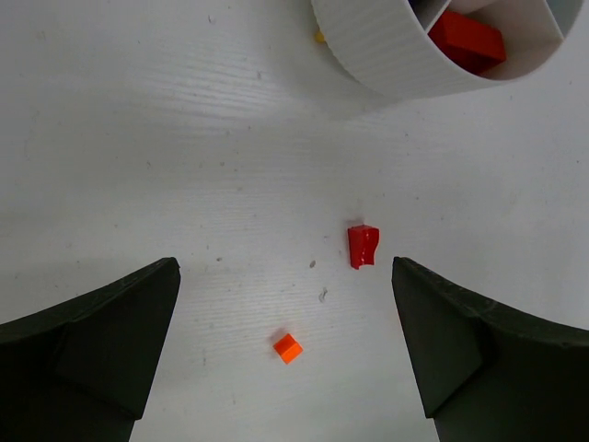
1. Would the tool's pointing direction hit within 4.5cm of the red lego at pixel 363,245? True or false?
False
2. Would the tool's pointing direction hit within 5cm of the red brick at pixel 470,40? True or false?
False
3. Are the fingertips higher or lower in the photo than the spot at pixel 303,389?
In the photo, the fingertips appear higher than the spot at pixel 303,389.
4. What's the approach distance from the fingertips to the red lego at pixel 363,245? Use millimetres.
I'd say 77mm.
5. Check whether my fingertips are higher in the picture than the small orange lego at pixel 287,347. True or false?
True.
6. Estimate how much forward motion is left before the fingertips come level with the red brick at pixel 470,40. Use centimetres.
12cm.
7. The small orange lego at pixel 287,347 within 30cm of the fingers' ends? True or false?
True
